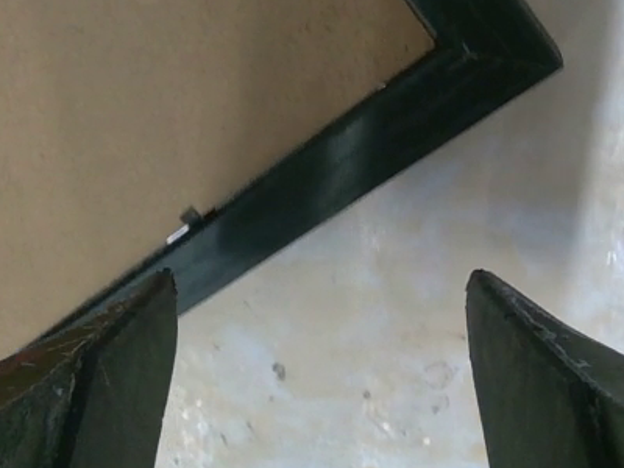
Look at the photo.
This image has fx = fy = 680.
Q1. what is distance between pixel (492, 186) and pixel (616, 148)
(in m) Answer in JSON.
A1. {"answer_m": 0.028}

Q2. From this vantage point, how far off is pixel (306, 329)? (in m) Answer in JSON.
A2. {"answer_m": 0.186}

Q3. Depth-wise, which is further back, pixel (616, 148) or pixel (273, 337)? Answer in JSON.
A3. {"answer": "pixel (273, 337)"}

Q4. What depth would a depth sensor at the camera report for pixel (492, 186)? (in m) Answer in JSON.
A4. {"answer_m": 0.151}

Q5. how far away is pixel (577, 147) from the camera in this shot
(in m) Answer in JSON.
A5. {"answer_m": 0.142}

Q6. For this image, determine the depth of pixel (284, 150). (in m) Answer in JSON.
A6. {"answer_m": 0.159}

